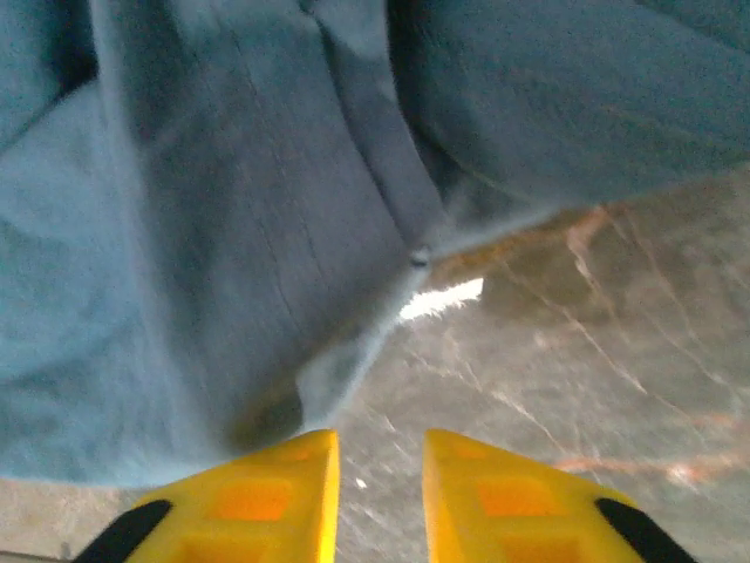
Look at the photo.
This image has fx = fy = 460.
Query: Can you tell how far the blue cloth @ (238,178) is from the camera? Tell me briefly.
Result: 0.089 m, roughly.
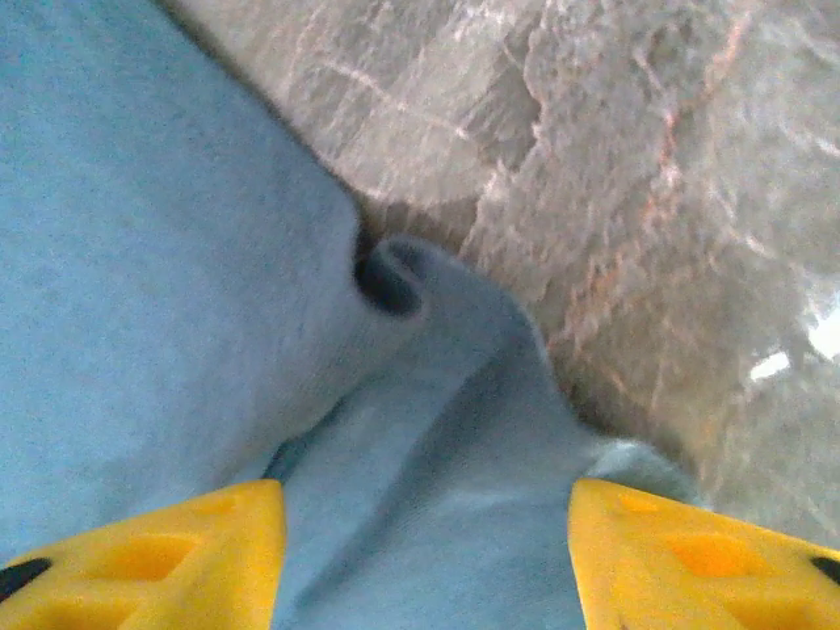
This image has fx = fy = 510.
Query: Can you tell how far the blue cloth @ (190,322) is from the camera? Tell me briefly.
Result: 0.108 m, roughly.
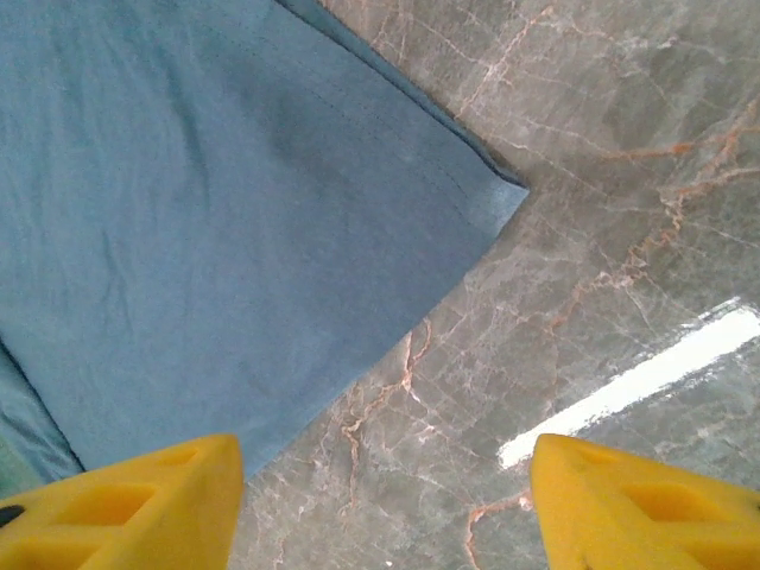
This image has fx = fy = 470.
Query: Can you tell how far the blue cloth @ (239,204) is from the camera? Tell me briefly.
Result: 0.198 m, roughly.
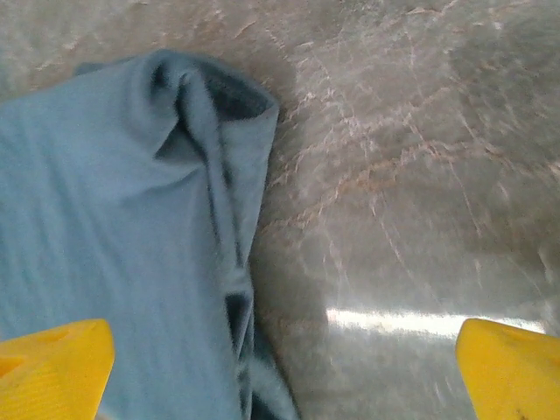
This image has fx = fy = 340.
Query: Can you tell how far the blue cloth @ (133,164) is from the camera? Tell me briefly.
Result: 0.120 m, roughly.
